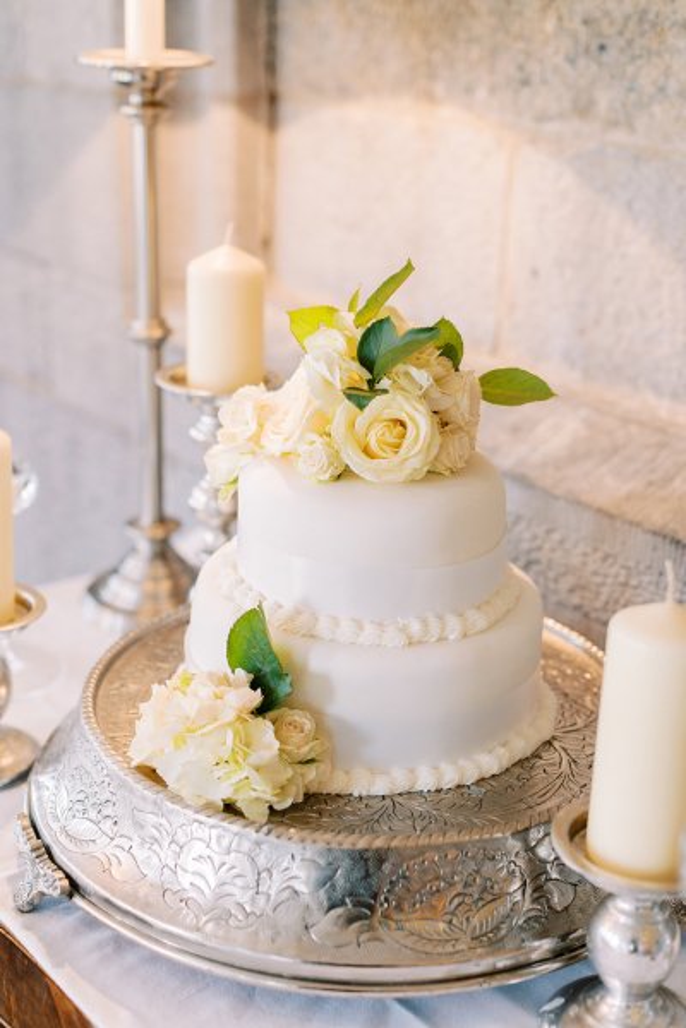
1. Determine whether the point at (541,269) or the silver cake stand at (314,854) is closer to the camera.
The silver cake stand at (314,854)
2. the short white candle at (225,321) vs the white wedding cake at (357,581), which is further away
The short white candle
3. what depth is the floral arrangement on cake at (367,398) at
1.27m
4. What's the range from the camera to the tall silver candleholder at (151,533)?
1.78m
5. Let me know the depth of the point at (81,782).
1.34m
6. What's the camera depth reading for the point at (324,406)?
1.28m
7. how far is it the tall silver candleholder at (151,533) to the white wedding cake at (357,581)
0.52m
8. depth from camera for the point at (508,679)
1.33m
